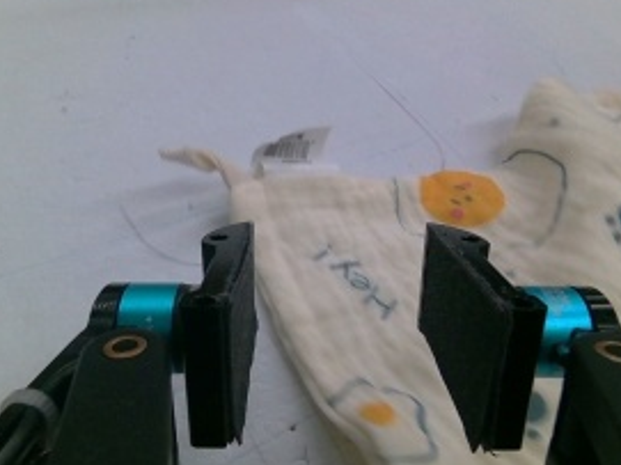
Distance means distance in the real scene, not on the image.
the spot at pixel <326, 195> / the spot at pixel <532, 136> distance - 4.5 inches
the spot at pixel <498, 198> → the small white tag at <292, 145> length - 3.6 inches
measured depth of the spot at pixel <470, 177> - 8.8 inches
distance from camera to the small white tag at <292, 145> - 8.4 inches
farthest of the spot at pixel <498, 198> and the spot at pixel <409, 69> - the spot at pixel <409, 69>
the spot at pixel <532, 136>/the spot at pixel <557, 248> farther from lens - the spot at pixel <532, 136>
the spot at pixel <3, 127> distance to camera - 7.4 inches
